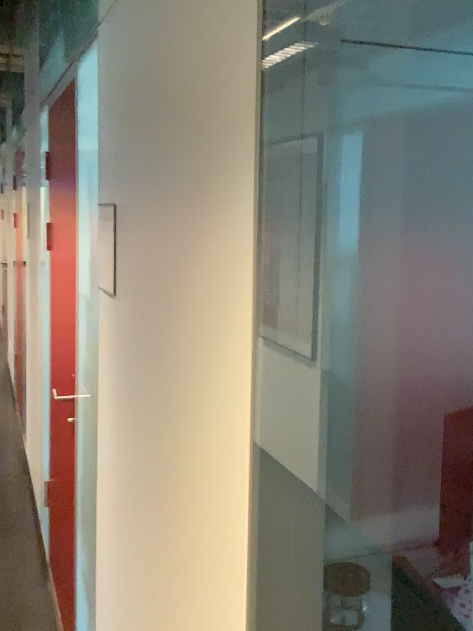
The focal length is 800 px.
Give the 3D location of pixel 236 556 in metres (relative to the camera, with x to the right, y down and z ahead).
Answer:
(0.00, 0.29, 1.00)

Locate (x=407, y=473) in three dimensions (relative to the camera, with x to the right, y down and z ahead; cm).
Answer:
(49, 45, 229)

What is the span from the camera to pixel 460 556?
2.13 metres

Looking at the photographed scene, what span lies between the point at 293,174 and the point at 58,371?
2319mm

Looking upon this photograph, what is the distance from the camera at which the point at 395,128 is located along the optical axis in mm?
934

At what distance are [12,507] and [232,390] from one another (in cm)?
385

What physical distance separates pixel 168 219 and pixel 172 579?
0.59 meters

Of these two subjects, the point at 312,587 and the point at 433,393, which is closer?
the point at 312,587

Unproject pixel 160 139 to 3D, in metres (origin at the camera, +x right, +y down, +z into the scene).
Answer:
(-0.13, -0.30, 1.38)

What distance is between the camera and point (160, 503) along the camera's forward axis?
1.44 meters

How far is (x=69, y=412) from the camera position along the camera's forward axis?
3.11m

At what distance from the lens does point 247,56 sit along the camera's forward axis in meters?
0.91

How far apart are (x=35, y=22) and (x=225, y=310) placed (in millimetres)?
3619

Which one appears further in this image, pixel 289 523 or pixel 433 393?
pixel 433 393

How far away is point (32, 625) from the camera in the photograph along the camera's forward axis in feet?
11.0

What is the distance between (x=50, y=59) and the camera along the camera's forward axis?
151 inches

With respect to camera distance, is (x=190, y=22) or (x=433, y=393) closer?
(x=190, y=22)

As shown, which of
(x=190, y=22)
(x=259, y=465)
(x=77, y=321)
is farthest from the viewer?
(x=77, y=321)

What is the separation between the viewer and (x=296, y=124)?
0.89 metres

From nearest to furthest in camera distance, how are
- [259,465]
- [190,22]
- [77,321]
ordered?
[259,465] → [190,22] → [77,321]

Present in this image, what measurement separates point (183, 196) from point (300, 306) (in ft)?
1.27

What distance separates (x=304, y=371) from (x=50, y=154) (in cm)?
221

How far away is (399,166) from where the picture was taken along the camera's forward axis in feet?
3.09
